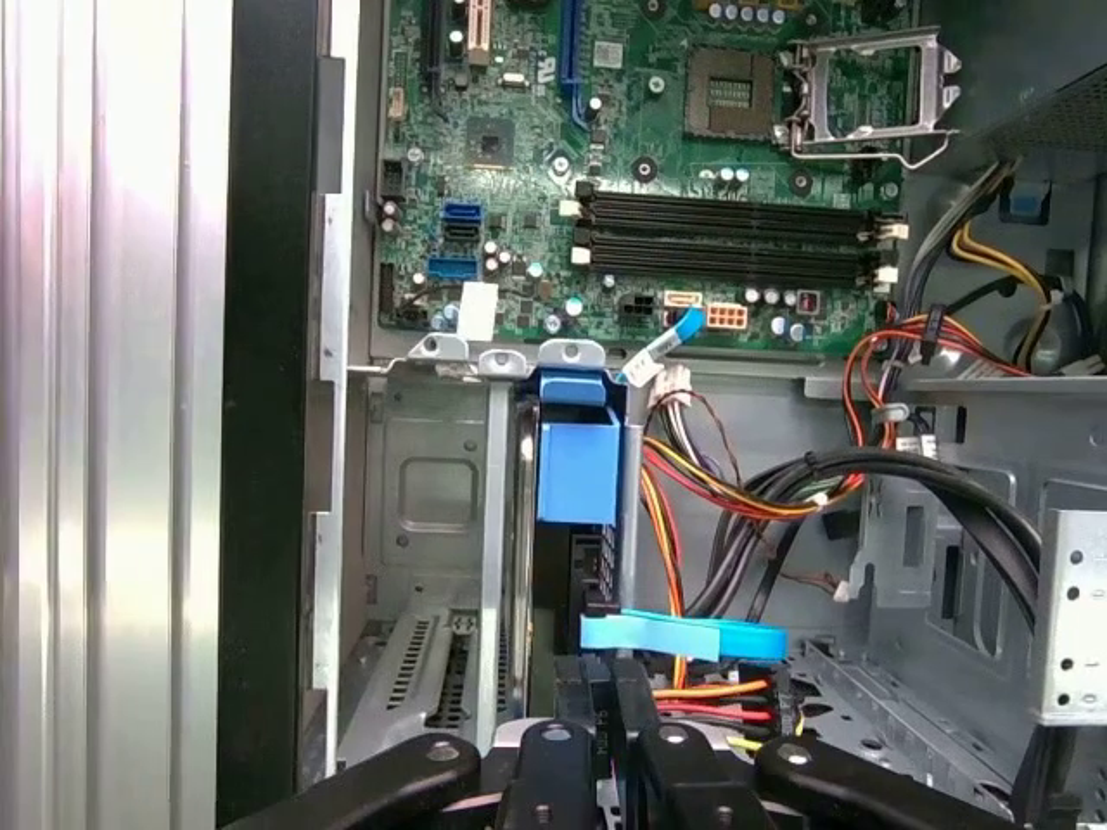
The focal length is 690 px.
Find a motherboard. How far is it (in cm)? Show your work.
Position in the image: (582, 159)
Opposite edges: (381, 161), (900, 178)
Size in the image = √((900 - 381)² + (178 - 161)²) = 519 px
True size ≈ 24.1 cm
Distance from the camera = focal length · true size / size in the image = 690 · 24.1 / 519 = 32.0 cm
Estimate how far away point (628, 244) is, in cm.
31.1
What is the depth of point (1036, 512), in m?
0.233
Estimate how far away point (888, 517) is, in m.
0.289
